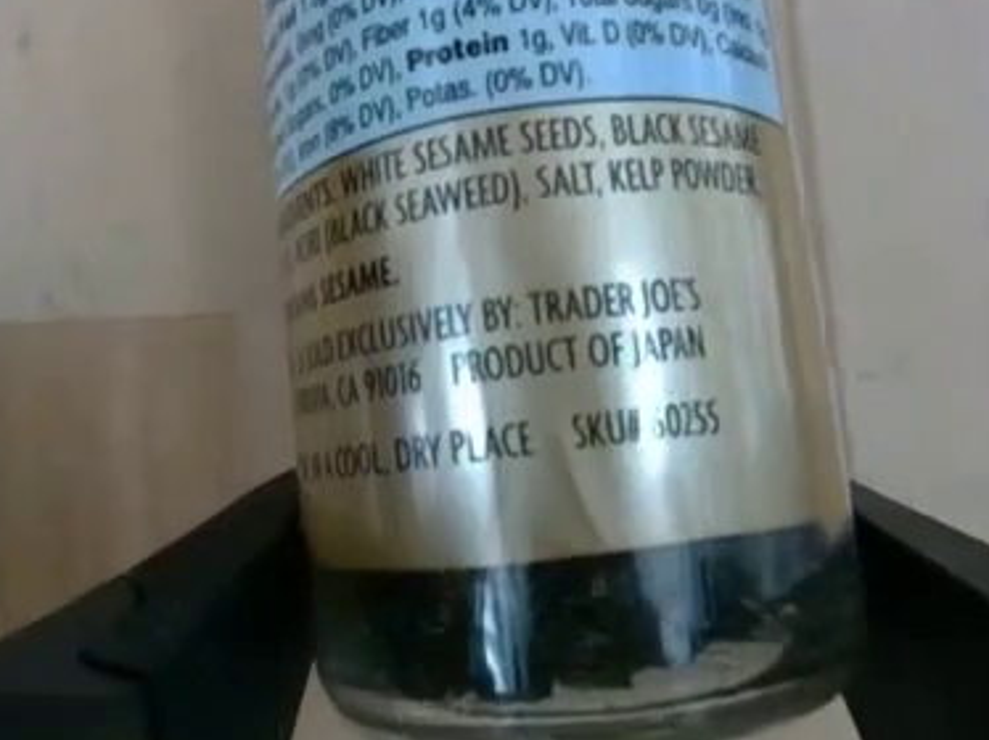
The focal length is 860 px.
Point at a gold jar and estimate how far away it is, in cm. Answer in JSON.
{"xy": [551, 334], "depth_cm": 7.3}
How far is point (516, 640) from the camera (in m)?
0.070
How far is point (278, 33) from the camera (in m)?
0.092
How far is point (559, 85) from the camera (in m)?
0.076
